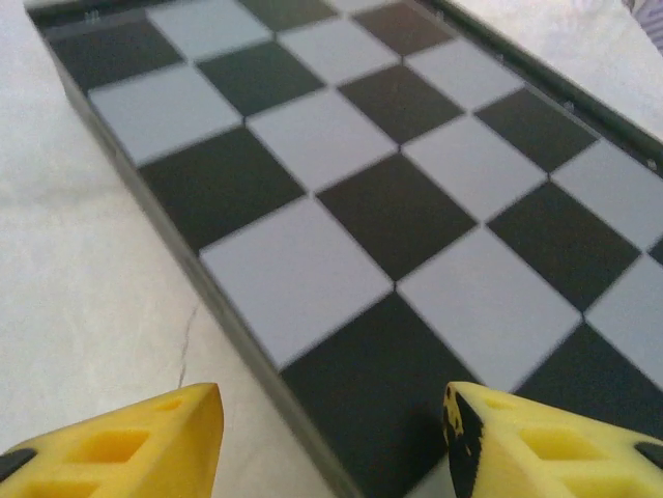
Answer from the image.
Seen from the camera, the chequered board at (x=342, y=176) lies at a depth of one hundred thirty-six millimetres.
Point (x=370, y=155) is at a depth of one hundred forty-three millimetres.
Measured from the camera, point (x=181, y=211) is one hundred twenty-one millimetres away.
